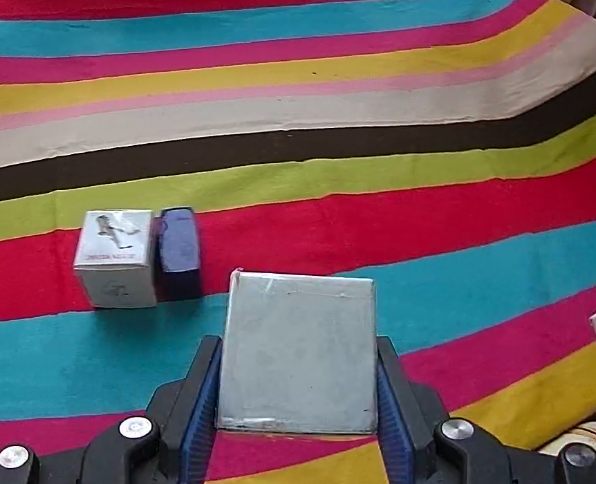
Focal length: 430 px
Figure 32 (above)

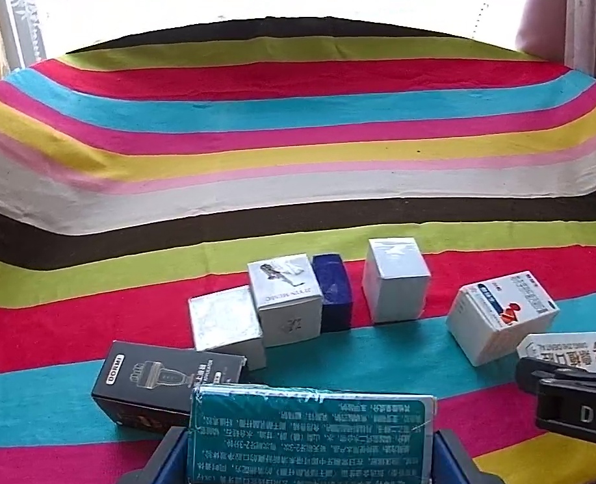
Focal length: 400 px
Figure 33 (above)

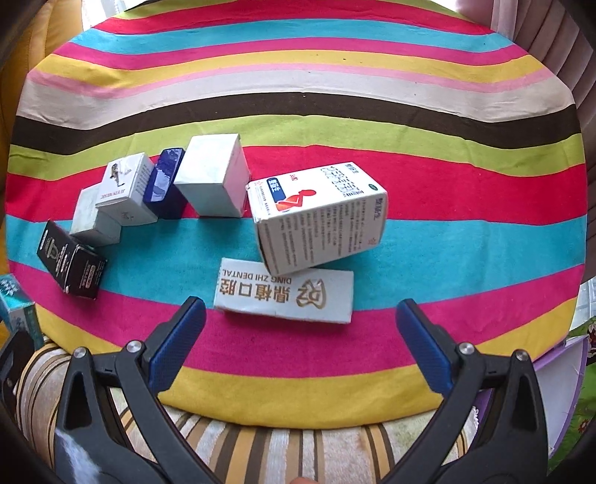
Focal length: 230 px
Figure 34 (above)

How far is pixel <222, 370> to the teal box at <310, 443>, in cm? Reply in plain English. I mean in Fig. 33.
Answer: About 11.0 cm.
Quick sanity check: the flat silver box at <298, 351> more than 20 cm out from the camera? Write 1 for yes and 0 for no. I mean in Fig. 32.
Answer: 0
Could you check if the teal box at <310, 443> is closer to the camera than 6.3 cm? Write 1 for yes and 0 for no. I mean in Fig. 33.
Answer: 0
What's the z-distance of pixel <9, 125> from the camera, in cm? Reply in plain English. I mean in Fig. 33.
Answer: Close to 33.0 cm.
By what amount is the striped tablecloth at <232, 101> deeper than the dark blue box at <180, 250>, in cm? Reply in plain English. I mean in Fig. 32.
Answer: 15.1 cm behind.
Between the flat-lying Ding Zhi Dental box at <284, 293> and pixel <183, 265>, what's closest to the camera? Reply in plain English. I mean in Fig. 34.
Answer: The flat-lying Ding Zhi Dental box at <284, 293> sits closer.
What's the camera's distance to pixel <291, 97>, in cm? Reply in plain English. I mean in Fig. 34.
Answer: The camera is 21.1 cm from pixel <291, 97>.
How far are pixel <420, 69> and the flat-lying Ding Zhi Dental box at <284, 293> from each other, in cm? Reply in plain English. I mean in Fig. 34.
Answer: It comes to 35.0 cm.
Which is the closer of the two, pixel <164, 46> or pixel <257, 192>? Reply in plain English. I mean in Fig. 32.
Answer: Pixel <257, 192> is nearer the lens.
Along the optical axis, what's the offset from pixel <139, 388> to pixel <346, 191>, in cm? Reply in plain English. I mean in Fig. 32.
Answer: Pixel <346, 191> is farther by 11.6 cm.
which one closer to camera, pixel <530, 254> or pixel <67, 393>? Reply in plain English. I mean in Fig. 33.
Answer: It's pixel <67, 393>.
